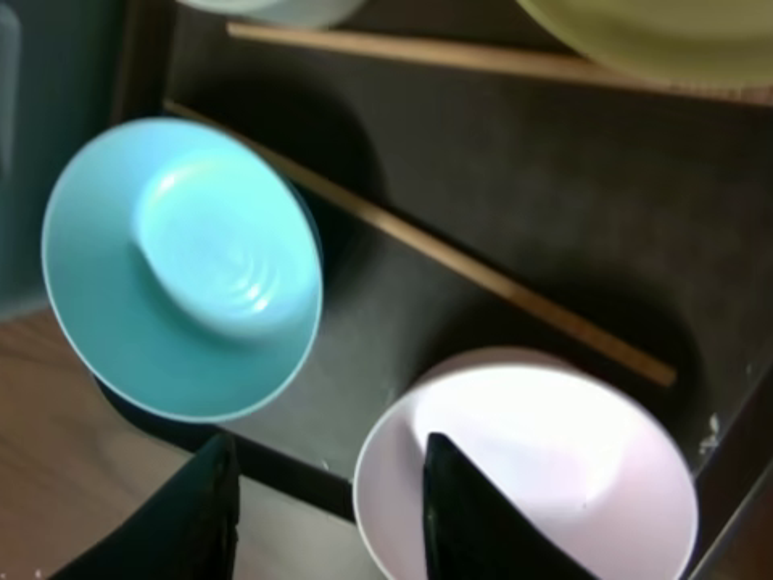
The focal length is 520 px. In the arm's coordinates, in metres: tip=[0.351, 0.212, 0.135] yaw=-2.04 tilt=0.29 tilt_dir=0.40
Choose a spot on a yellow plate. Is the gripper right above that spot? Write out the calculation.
Yellow plate: at (709, 42)
Spot straight below the gripper: (398, 292)
Error right in the picture ≈ 0.103 m
Error up in the picture ≈ 0.096 m
Picture right, in the arm's axes = (cos(yaw), sin(yaw)) = (cos(-2.04), sin(-2.04)) = (-0.452, -0.892)
Picture up, in the arm's axes = (-sin(yaw), cos(yaw)) = (0.892, -0.452)
Move = error right * picture right + error up * picture up = 0.103 * (-0.452, -0.892) + 0.096 * (0.892, -0.452) = (0.039, -0.135) m
Target = tip + move = (0.351, 0.212) + (0.039, -0.135) = (0.390, 0.077) m
Distance to move = sqrt(0.039^2 + (-0.135)^2) = 0.141 m
Lined up (within 0.02 m)? 0.141 >= 0.02, so no
